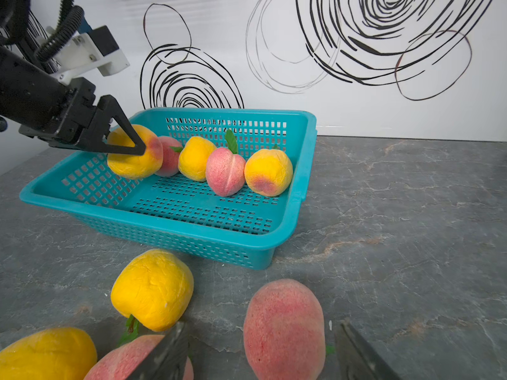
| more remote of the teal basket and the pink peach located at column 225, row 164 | The pink peach. |
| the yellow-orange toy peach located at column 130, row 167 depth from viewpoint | 12.5 inches. |
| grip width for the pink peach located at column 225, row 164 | 2.3 inches. |
